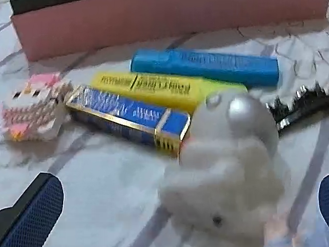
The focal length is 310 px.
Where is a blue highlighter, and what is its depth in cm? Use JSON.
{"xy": [206, 66], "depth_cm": 20.7}
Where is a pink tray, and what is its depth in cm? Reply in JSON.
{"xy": [170, 6], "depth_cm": 24.2}
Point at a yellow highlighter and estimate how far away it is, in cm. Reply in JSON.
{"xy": [166, 87], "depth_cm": 19.3}
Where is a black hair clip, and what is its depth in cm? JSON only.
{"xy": [321, 94], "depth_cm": 18.6}
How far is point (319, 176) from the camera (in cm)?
15.1
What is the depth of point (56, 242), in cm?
12.7
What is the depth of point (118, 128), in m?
0.175
